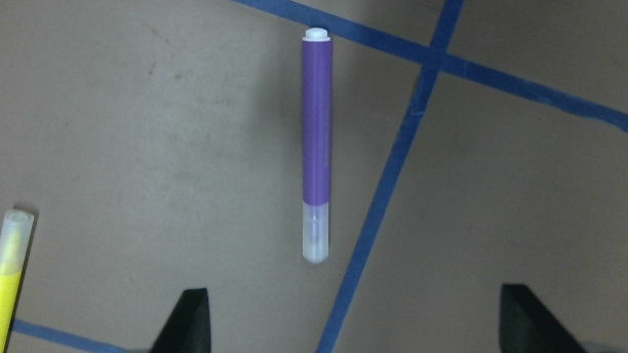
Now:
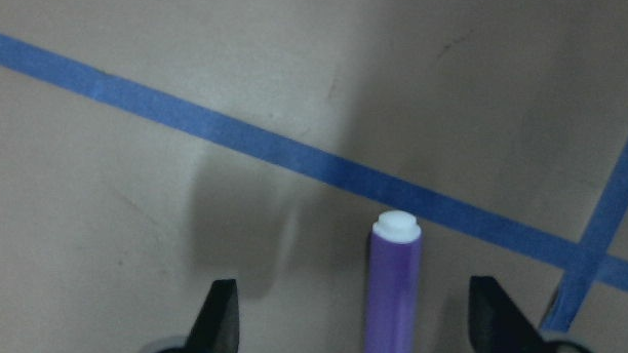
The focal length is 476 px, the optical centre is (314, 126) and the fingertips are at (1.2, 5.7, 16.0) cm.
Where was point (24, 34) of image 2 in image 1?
out of view
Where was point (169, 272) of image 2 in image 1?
[181, 75]
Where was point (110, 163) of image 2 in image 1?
[141, 7]
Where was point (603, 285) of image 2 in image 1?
[445, 73]
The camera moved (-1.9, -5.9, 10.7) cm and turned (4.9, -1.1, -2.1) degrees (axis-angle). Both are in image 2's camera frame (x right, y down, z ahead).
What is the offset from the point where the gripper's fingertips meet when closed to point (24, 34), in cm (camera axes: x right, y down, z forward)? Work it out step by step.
Match in image 1: out of view, so can't triangulate
Estimated depth ≈ 15.5 cm
Right of the camera = (x - centre x) · depth / focal length = (24 - 314) · 15.5 / 476 = -9.4 cm
Down from the camera = (y - centre y) · depth / focal length = (34 - 126) · 15.5 / 476 = -3.0 cm
Offset = (right, down, depth) - fingertips = (-9.4, -3.0, 15.5) - (1.2, 5.7, 16.0) = (-10.6, -8.7, -0.5) cm
Between the fingers? no
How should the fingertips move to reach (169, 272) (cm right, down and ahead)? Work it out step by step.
Match in image 1: (181, 75)
Lens distortion: small
With the camera's turn undone = (181, 75) rotated by (-4.9, 1.1, 2.1) degrees = (193, 111)
Shift in y = 111 - 272 = -161 px
Pixels from centre = 111 - 126 = -15 px
Depth = (focal length · move down - pixels from centre · move ahead) / shift = (476 · (-5.9) - (-15) · 10.7) / (-161) = (-2808.4 - (-160.5)) / (-161) = -2647.9 / (-161) = 16.4 cm
Right of the camera = (x - centre x) · depth / focal length = (169 - 314) · 16.4 / 476 = -5.0 cm
Down from the camera = (y - centre y) · depth / focal length = (272 - 126) · 16.4 / 476 = 5.0 cm
Offset = (right, down, depth) - fingertips = (-5.0, 5.0, 16.4) - (1.2, 5.7, 16.0) = (-6.2, -0.7, 0.4) cm
Between the fingers? no
